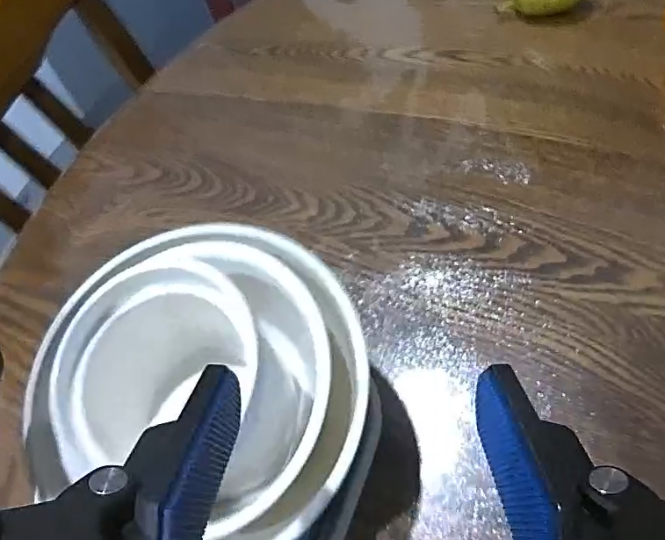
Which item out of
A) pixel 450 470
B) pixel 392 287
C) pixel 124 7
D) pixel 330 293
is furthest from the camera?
pixel 124 7

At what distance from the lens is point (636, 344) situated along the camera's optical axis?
0.21 m

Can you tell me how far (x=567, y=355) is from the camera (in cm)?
21.8

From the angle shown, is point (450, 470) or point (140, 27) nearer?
point (450, 470)

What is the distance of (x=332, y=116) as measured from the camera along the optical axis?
1.134 ft

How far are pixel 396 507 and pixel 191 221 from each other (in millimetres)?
205

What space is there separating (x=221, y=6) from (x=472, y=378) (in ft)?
3.68

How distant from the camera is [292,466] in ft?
0.49

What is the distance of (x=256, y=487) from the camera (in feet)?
0.52

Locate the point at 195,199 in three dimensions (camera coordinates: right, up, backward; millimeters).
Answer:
(-87, 44, -333)

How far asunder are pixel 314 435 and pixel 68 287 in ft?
0.78

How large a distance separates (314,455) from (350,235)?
0.493 feet

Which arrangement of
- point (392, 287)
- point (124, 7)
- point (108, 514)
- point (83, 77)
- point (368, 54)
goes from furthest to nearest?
point (83, 77) > point (124, 7) > point (368, 54) > point (392, 287) > point (108, 514)

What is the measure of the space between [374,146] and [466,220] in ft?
0.27

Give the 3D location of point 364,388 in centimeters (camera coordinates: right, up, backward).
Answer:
(0.9, -3.6, -16.1)

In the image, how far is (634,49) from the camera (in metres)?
0.31

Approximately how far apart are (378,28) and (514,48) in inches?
4.41

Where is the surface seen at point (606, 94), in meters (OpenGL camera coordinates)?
(0.171, 0.109, -0.296)

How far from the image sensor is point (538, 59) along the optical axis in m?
0.33

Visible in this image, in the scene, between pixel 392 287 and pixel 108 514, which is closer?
pixel 108 514

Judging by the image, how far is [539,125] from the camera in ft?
0.97

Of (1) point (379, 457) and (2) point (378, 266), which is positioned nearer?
(1) point (379, 457)

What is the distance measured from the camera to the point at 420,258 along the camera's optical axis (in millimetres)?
266
